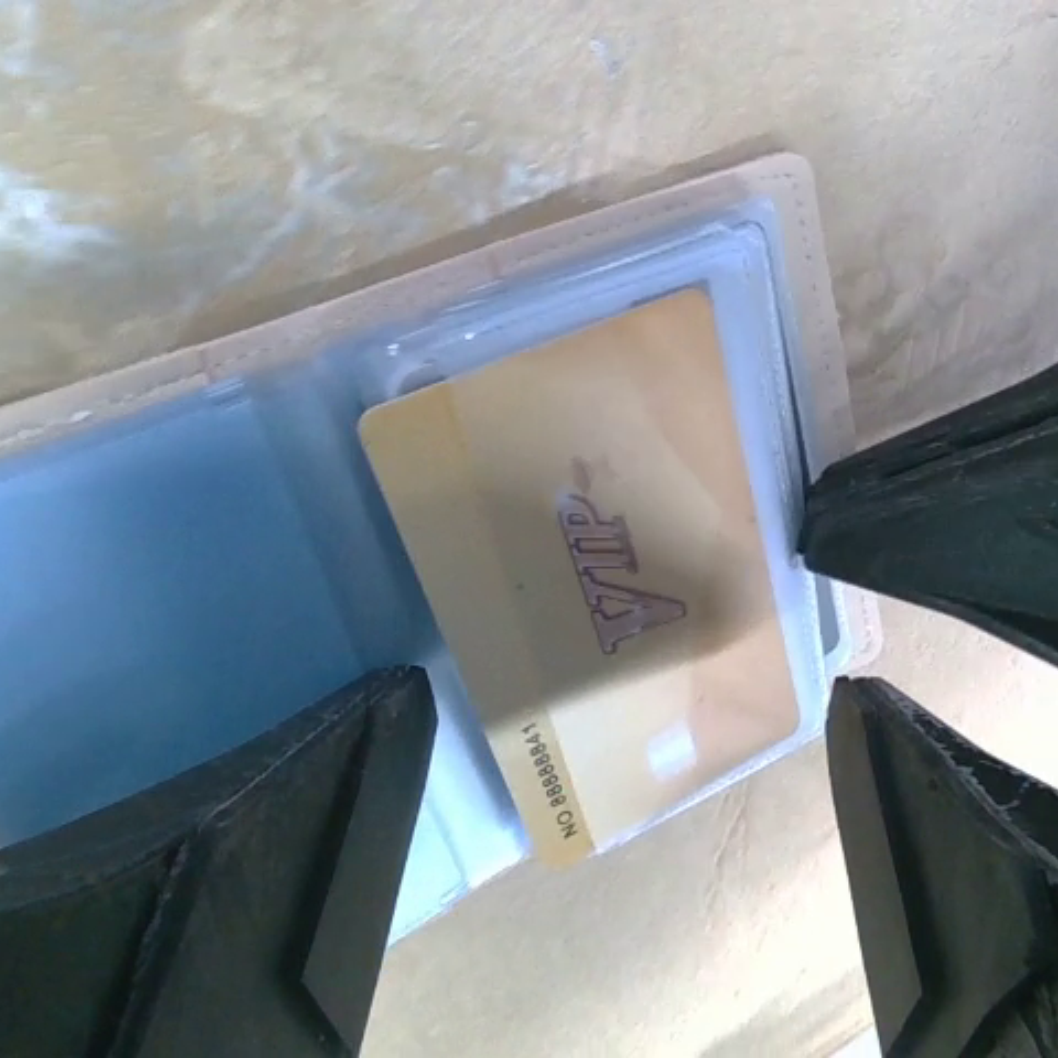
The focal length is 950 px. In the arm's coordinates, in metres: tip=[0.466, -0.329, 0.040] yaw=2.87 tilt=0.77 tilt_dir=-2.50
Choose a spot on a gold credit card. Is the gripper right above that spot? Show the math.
Gold credit card: at (560, 461)
Going straight down, the gripper lands at: (610, 677)
Gap right in the picture ≈ -0.008 m
Gap up in the picture ≈ 0.036 m
Picture right, in the arm's axes = (cos(yaw), sin(yaw)) = (cos(2.87), sin(2.87)) = (-0.963, 0.268)
Picture up, in the arm's axes = (-sin(yaw), cos(yaw)) = (-0.268, -0.963)
Move = gap right * picture right + gap up * picture up = -0.008 * (-0.963, 0.268) + 0.036 * (-0.268, -0.963) = (-0.002, -0.037) m
New position = tip + move = (0.466, -0.329) + (-0.002, -0.037) = (0.464, -0.366) m
Distance to move = sqrt((-0.002)^2 + (-0.037)^2) = 0.037 m
Lined up (within 0.02 m)? 0.037 >= 0.02, so no
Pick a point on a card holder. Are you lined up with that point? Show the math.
Card holder: at (67, 585)
Going straight down, the gripper lands at: (610, 677)
Gap right in the picture ≈ -0.073 m
Gap up in the picture ≈ 0.023 m
Picture right, in the arm's axes = (cos(yaw), sin(yaw)) = (cos(2.87), sin(2.87)) = (-0.963, 0.268)
Picture up, in the arm's axes = (-sin(yaw), cos(yaw)) = (-0.268, -0.963)
Move = gap right * picture right + gap up * picture up = -0.073 * (-0.963, 0.268) + 0.023 * (-0.268, -0.963) = (0.064, -0.042) m
New position = tip + move = (0.466, -0.329) + (0.064, -0.042) = (0.530, -0.371) m
Distance to move = sqrt(0.064^2 + (-0.042)^2) = 0.077 m
Lined up (within 0.02 m)? 0.077 >= 0.02, so no
